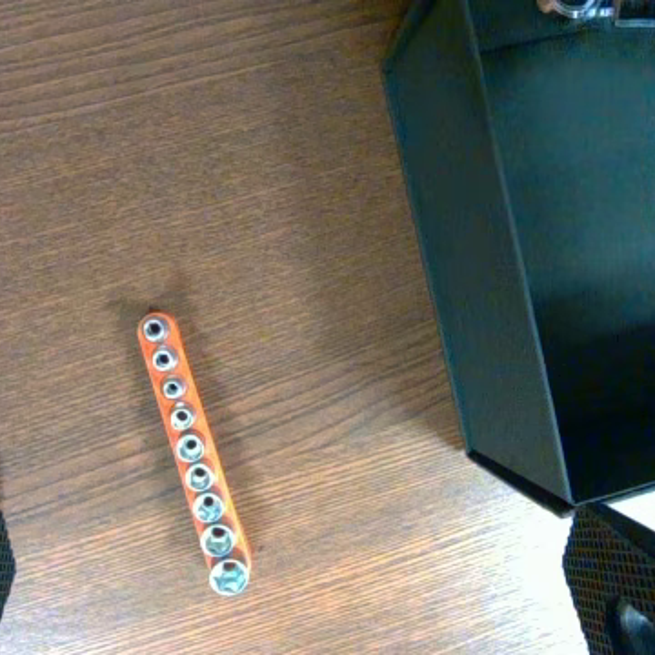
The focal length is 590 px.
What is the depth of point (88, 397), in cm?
25.6
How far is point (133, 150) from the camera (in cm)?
25.5
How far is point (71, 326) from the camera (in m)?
0.26
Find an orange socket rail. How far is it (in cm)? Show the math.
Location: (159, 337)
Edge pixels: (154, 312), (237, 591)
Size in pixels = sqrt((237 - 154)**2 + (591 - 312)**2) = 291 px
Real size ~ 11.9 cm
Depth = focal length * real size / size in pixels = 590 * 11.9 / 291 = 24.1 cm
